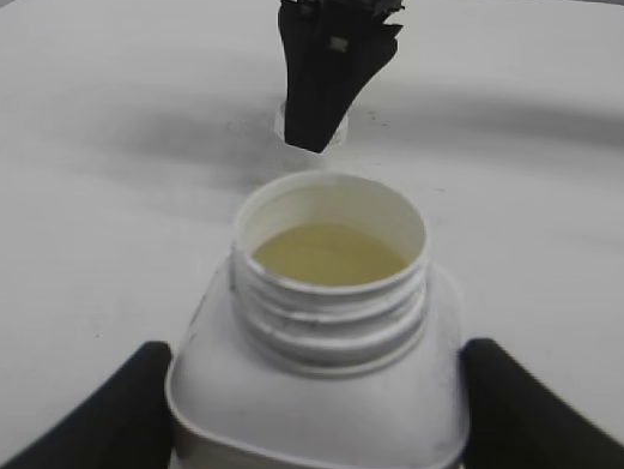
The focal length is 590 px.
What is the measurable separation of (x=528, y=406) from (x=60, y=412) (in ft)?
0.553

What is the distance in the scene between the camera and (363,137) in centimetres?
35.4

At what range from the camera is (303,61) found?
10.59 inches

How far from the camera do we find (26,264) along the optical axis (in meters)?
0.260

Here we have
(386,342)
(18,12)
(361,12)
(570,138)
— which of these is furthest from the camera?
(18,12)

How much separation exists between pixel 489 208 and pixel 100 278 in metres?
0.192

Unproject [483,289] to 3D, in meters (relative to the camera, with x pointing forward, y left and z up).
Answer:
(0.259, -0.074, -0.024)

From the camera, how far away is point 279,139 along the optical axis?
13.72 inches

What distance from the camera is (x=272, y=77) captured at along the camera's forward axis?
0.412 metres

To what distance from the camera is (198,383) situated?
0.345 feet

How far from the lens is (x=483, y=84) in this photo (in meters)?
0.413

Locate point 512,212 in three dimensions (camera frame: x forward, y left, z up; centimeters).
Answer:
(30.1, -10.1, 1.1)

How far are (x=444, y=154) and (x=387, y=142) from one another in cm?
3.4

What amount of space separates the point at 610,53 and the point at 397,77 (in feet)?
0.581

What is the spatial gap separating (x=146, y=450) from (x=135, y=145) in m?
0.263

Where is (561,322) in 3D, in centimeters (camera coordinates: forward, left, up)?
(24.6, -10.2, -3.6)

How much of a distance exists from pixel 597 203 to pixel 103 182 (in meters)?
0.258

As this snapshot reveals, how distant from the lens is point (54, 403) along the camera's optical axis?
0.208 meters

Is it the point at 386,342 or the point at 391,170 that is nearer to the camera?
the point at 386,342

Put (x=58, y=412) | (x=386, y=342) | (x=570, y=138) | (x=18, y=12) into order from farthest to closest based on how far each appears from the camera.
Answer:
1. (x=18, y=12)
2. (x=570, y=138)
3. (x=58, y=412)
4. (x=386, y=342)

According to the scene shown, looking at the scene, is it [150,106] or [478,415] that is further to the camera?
[150,106]

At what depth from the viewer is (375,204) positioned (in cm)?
10.9

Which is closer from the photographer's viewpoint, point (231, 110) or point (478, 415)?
point (478, 415)
